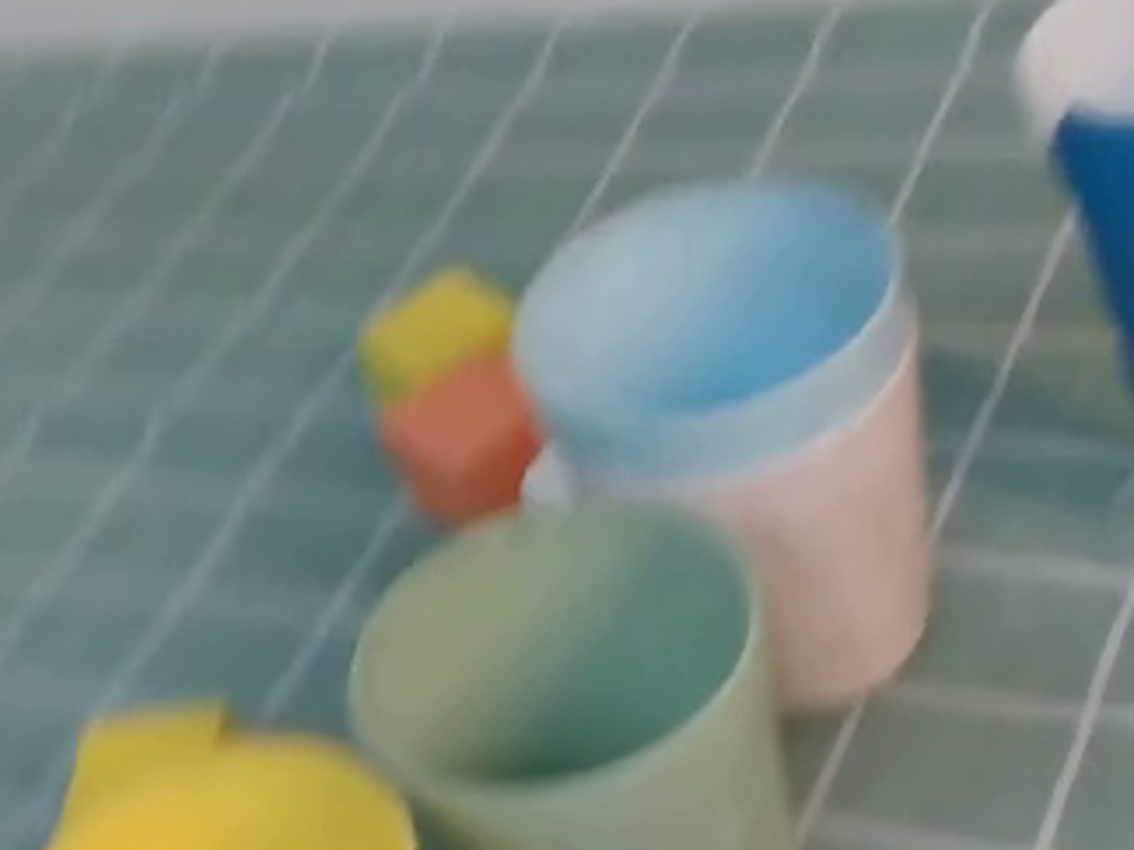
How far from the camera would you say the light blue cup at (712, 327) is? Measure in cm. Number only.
44.9
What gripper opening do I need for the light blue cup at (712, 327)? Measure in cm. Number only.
7.5
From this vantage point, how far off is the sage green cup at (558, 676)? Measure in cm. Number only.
43.4
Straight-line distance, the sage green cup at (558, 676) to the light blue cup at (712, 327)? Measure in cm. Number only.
8.3
